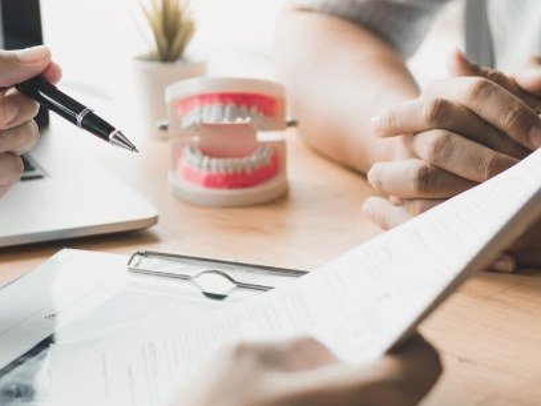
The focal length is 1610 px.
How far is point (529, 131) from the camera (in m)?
0.979
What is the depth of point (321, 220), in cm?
104.8
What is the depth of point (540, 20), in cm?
129.1
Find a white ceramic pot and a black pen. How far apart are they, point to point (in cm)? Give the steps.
White ceramic pot: pixel (157, 85), depth ≈ 121.8 cm
Black pen: pixel (53, 99), depth ≈ 96.2 cm
Gap in the image plane ≈ 7.1 cm
Depth gap = 121.8 − 96.2 = 25.6 cm
Distance = √(gap in the image plane² + depth gap²) = √(7.1² + 25.6²) = 26.6 cm
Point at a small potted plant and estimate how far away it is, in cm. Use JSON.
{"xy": [165, 41], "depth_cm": 122.8}
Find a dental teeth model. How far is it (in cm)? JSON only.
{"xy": [226, 140], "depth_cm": 108.6}
